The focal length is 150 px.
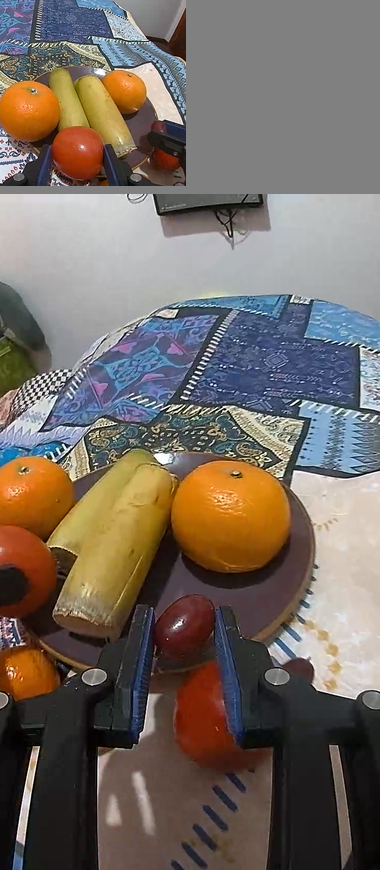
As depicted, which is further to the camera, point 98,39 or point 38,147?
point 98,39

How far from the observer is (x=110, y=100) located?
0.560 feet

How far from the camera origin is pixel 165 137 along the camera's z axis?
0.137 m

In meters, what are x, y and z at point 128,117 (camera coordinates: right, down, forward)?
(0.053, 0.036, 0.221)

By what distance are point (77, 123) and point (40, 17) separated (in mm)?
346

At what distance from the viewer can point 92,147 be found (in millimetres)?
105

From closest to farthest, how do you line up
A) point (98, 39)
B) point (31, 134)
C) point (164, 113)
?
point (31, 134), point (164, 113), point (98, 39)

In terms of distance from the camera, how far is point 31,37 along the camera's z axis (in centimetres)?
32.5

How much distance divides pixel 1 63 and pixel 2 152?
175 millimetres

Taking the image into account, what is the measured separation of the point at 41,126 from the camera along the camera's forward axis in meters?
0.128

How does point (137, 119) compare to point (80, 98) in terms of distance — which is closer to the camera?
point (80, 98)

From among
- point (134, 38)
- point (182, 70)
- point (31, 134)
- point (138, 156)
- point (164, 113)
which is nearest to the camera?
point (31, 134)

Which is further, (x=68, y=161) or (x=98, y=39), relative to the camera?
(x=98, y=39)

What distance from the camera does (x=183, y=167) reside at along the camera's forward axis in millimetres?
99

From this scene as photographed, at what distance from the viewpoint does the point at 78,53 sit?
0.326 m

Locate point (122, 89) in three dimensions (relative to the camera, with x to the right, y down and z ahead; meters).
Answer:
(0.038, -0.005, 0.194)

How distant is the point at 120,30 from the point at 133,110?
32.6 cm

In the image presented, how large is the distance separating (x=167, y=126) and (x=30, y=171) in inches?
5.93

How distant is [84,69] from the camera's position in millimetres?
268

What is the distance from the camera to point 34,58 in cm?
28.7

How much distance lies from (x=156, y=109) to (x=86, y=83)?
13.8 centimetres

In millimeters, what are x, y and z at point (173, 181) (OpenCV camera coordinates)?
(111, 113, 159)

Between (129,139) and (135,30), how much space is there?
0.441 m
